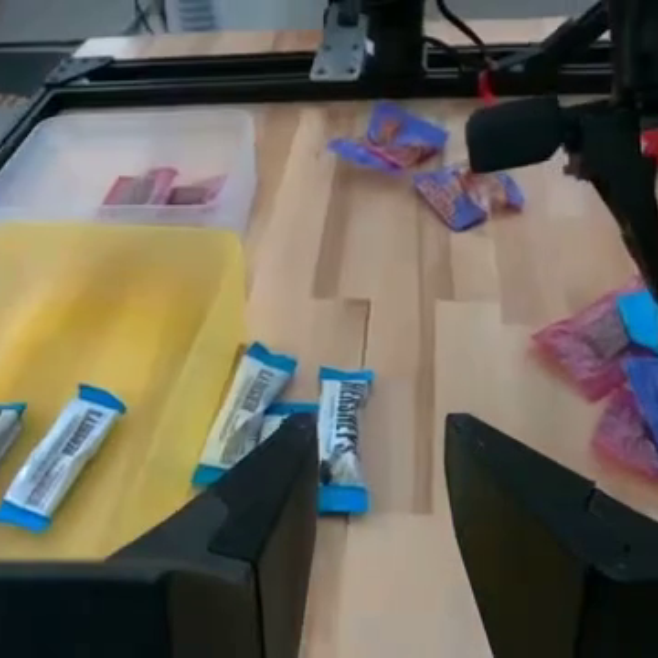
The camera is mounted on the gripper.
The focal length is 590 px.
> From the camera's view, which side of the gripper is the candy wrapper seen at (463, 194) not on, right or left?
left
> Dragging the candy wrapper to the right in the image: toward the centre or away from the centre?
away from the centre
